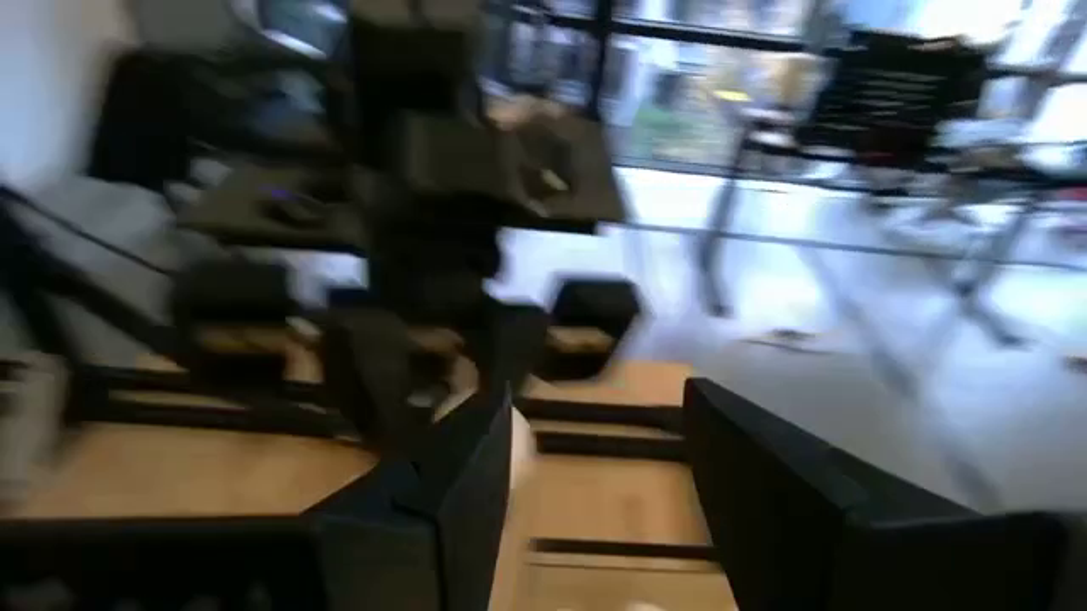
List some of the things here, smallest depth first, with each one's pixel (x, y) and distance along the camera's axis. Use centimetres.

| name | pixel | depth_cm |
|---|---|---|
| black metal rail | [540, 545] | 58.5 |
| black metal rail | [118, 411] | 65.0 |
| black metal rail | [114, 377] | 67.2 |
| black folding chair | [885, 99] | 196.5 |

